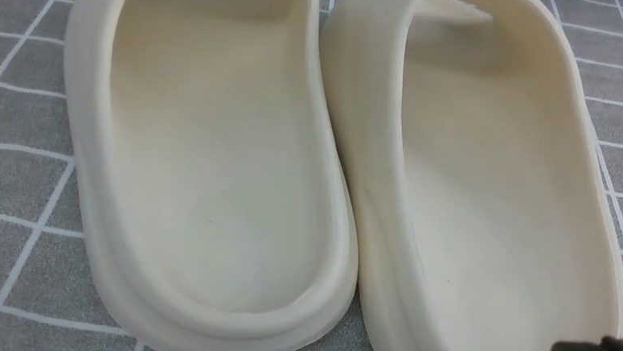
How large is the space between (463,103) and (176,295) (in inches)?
6.84

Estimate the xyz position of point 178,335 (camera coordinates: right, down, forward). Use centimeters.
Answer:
(-4.6, 5.5, 24.6)

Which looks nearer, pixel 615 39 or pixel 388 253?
pixel 388 253

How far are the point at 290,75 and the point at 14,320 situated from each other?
15.0 cm

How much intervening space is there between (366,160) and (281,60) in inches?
2.99

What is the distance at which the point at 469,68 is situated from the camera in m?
0.348

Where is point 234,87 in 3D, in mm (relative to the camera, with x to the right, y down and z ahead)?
(-35, -40, 332)

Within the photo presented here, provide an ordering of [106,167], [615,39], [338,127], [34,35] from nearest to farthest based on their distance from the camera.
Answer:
[106,167]
[338,127]
[34,35]
[615,39]

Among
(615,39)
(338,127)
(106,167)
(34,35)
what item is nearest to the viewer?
(106,167)

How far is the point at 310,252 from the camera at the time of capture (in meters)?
0.274

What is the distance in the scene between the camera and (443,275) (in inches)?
11.58

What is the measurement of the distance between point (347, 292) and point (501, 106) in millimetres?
126

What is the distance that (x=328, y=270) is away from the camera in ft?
0.842

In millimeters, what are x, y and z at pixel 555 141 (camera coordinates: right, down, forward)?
(107, -15, 320)

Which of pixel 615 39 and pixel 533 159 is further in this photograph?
pixel 615 39

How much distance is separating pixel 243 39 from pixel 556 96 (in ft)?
0.470

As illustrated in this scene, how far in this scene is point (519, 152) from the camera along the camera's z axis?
0.328 m

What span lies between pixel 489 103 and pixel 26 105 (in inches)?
8.66

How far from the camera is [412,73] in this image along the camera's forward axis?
0.348m

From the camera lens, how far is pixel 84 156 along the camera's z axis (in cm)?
26.2

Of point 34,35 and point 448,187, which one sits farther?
point 34,35

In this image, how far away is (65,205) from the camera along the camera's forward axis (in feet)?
1.015

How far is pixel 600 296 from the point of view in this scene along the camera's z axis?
28.2 cm
